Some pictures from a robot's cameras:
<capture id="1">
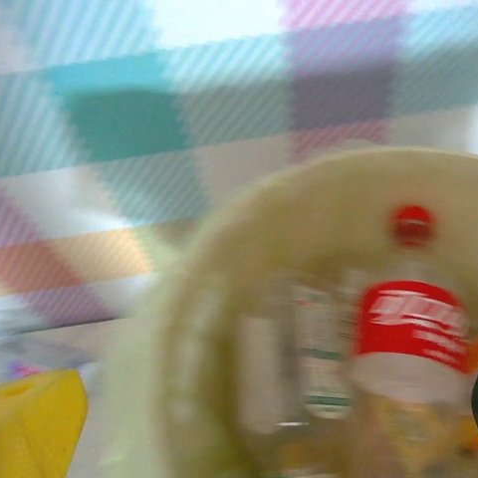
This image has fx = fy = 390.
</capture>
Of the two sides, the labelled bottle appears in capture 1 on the right.
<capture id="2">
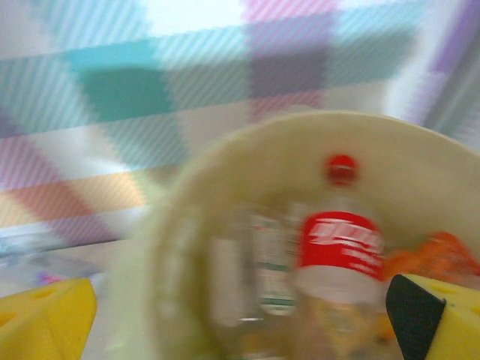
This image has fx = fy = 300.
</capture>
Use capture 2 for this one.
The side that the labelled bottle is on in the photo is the right.
